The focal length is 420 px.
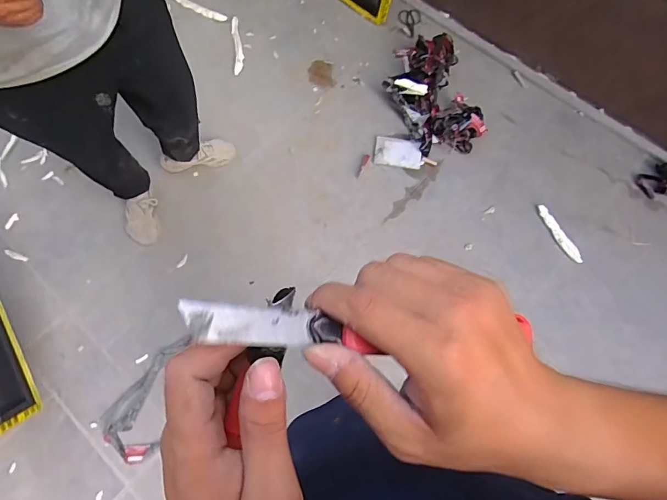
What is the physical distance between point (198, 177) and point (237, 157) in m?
0.171

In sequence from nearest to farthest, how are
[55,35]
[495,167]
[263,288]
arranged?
[55,35]
[263,288]
[495,167]

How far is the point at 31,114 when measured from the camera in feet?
3.165

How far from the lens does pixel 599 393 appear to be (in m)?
0.241

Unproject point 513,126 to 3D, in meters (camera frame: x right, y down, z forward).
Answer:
(0.740, -0.507, 1.747)

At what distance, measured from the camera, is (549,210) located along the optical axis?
5.378 feet

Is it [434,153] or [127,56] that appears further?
[434,153]

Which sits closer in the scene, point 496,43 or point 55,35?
point 55,35

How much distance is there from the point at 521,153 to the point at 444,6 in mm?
832

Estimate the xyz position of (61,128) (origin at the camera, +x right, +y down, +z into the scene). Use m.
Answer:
(-0.678, -0.302, 1.060)

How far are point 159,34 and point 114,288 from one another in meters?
0.894

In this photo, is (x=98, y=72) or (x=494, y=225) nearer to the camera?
(x=98, y=72)

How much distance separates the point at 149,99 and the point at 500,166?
1.298 metres

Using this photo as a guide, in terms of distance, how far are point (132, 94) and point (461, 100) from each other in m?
1.242

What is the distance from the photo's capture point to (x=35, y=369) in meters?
1.449

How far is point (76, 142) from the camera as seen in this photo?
3.699 ft

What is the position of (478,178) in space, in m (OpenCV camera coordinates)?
(0.573, -0.284, 1.680)

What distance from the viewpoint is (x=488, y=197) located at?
164.8cm

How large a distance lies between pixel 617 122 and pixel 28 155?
2403 millimetres

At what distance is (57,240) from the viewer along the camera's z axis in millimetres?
1578

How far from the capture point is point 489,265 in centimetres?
158.8

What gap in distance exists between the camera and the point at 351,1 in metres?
2.073

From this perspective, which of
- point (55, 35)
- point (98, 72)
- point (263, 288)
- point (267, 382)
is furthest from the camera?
point (263, 288)
